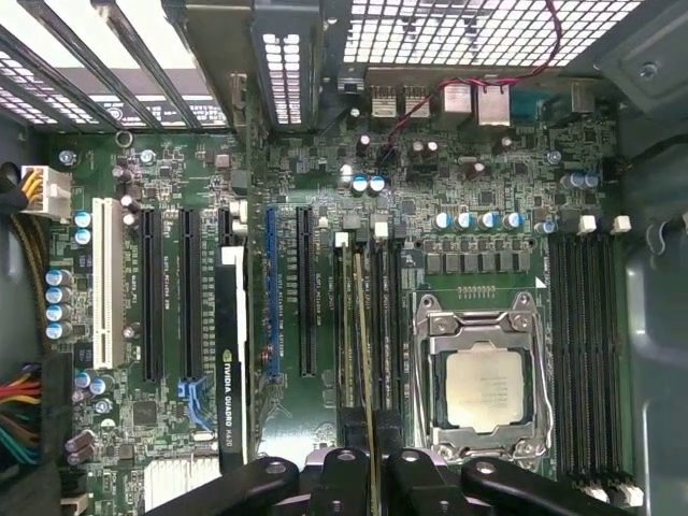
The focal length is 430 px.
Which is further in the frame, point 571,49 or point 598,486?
point 598,486

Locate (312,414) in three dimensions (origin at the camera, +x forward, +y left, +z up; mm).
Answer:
(231, 16, -82)

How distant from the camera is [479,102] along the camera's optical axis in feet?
0.70

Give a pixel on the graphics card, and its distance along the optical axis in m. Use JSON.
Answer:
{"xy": [232, 380], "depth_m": 0.161}

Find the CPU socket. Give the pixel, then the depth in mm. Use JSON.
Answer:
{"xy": [482, 387], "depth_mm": 232}

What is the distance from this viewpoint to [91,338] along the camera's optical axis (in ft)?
0.73

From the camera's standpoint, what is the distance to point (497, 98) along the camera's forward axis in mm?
215

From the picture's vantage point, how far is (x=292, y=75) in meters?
0.17

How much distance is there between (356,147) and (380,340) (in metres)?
0.11

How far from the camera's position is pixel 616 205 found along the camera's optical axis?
0.818 feet

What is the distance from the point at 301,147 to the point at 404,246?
7.9 cm

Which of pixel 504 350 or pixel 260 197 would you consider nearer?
pixel 260 197

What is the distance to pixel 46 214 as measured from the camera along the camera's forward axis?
0.21 meters

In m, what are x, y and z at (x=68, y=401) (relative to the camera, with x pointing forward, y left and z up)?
(0.212, 0.138, -0.069)

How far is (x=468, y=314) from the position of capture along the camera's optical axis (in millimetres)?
236

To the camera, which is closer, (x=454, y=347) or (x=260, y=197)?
(x=260, y=197)

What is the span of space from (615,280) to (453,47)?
163mm

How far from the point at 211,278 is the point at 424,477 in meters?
0.16

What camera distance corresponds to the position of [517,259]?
241 millimetres
